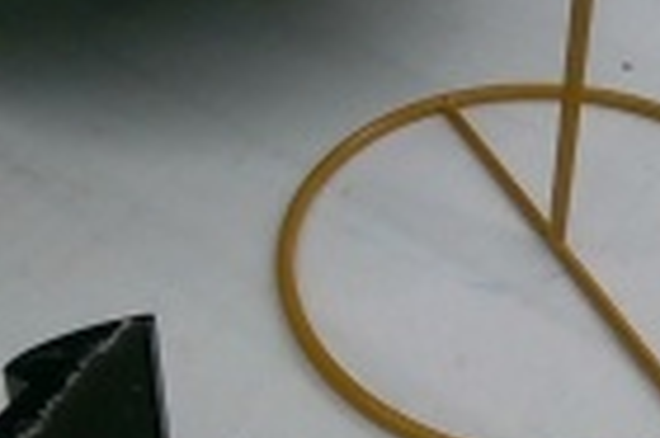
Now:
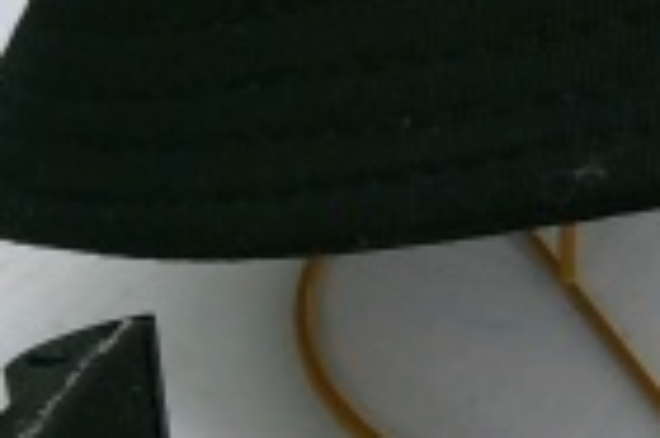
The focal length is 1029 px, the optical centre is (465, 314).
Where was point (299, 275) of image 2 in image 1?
[279, 226]
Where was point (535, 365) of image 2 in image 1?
[525, 327]
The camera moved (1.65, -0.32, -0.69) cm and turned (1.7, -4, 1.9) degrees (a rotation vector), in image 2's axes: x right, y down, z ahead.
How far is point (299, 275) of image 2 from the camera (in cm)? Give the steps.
In image 1: (279, 226)
Lens distortion: small
Without the rotation = (279, 226) rotated by (-1.7, 4, -1.9) degrees = (350, 262)
Shift in x = 350 - 299 = 51 px
Pixels from centre = 350 - 465 = -115 px
Depth = (focal length * move right - pixels from centre * move ahead) / shift = (1029 * 1.65 - (-115) * (-0.69)) / 51 = (1697.85 - 79.35) / 51 = 1618.5 / 51 = 31.7 cm
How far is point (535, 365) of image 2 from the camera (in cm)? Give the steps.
In image 1: (525, 327)
Lens distortion: small
Without the rotation = (525, 327) rotated by (-1.7, 4, -1.9) degrees = (598, 355)
Shift in x = 598 - 535 = 63 px
Pixels from centre = 598 - 465 = 133 px
Depth = (focal length * move right - pixels from centre * move ahead) / shift = (1029 * 1.65 - 133 * (-0.69)) / 63 = (1697.85 - (-91.77)) / 63 = 1789.62 / 63 = 28.4 cm
